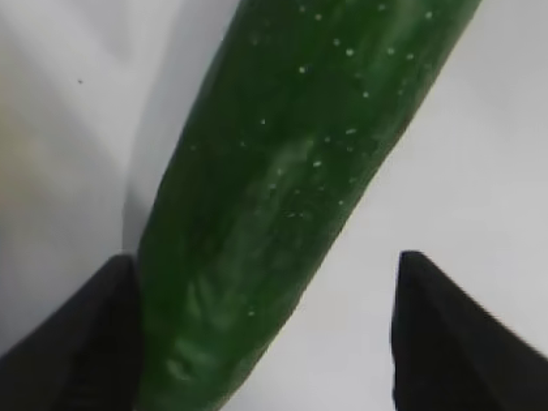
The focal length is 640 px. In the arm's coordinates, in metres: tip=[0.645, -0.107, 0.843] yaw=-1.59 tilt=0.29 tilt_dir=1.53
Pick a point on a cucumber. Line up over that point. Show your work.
Cucumber: pixel (317, 121)
Going straight down, the gripper lands at: (285, 244)
Offset right in the picture: about 0.005 m
Offset up in the picture: about 0.028 m
Picture right, in the arm's axes = (cos(yaw), sin(yaw)) = (cos(-1.59), sin(-1.59)) = (-0.019, -1.000)
Picture up, in the arm's axes = (-sin(yaw), cos(yaw)) = (1.000, -0.019)
Move = offset right * picture right + offset up * picture up = 0.005 * (-0.019, -1.000) + 0.028 * (1.000, -0.019) = (0.028, -0.006) m
Target = tip + move = (0.645, -0.107) + (0.028, -0.006) = (0.673, -0.113) m
Length of the move = sqrt(0.028^2 + (-0.006)^2) = 0.029 m
Lined up to begin with (within 0.02 m)? 0.029 >= 0.02, so no
